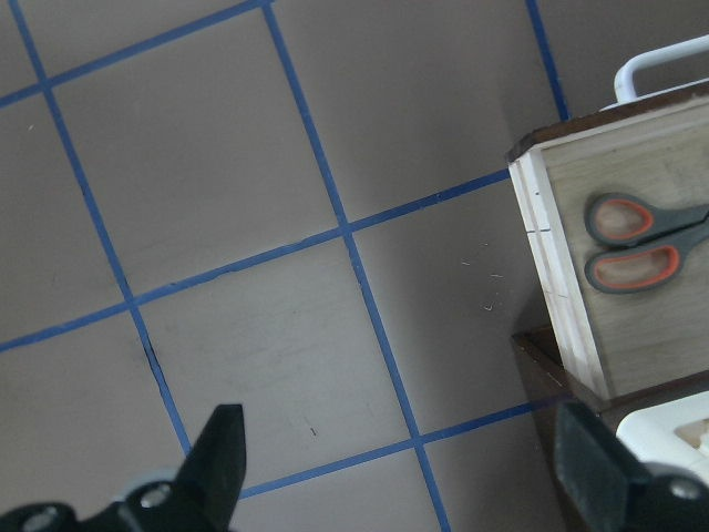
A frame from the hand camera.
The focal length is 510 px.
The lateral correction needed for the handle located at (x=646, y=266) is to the right.
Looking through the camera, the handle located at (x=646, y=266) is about 39 cm away.
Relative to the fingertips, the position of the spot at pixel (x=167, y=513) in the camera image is lower.
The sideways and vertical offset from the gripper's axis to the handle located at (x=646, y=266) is 21 cm to the right and 3 cm up.
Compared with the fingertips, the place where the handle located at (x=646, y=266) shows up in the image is higher.
